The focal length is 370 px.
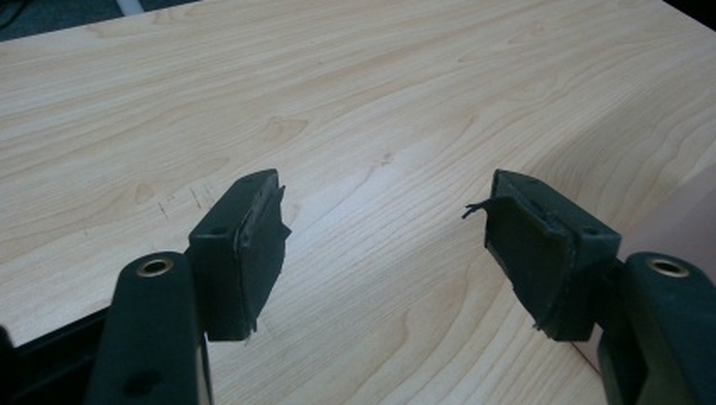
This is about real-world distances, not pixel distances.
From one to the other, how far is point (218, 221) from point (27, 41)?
1.109ft

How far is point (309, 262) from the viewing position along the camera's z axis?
22.5cm

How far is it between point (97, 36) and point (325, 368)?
32.1 centimetres

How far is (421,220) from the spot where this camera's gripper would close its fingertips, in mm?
144

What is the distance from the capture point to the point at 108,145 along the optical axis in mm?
248

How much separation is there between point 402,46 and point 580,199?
21.1cm

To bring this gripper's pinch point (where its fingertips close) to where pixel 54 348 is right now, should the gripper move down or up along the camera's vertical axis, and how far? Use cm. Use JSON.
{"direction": "down", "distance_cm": 1.7}

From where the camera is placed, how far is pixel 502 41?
0.39m

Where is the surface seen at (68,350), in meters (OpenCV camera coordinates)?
(-0.050, 0.026, 0.063)

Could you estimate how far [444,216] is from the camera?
0.26 metres

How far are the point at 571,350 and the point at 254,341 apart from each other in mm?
187

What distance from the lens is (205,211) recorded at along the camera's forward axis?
23.3 cm

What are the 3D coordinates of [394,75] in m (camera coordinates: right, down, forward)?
(0.033, -0.116, 0.331)

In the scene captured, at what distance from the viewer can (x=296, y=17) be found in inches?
13.99

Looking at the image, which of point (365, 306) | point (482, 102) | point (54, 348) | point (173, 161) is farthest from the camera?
point (482, 102)

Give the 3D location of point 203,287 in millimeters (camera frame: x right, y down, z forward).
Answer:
(-32, 18, 76)

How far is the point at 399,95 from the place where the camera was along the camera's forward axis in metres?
0.32

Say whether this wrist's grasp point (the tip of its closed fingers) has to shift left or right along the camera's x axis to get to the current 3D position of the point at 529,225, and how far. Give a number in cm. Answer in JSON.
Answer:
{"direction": "right", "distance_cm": 3.1}

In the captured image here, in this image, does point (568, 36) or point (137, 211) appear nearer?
point (137, 211)

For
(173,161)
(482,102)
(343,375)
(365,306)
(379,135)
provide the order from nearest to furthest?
(343,375) < (365,306) < (173,161) < (379,135) < (482,102)

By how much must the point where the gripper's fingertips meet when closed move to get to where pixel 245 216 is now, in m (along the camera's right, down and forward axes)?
(-0.034, -0.004, -0.032)

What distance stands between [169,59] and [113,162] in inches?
4.28

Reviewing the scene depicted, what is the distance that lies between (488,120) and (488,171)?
2.26 inches

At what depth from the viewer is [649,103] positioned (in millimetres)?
366

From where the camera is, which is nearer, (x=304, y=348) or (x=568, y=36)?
(x=304, y=348)

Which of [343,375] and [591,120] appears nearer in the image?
[343,375]

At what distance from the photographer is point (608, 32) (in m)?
0.43
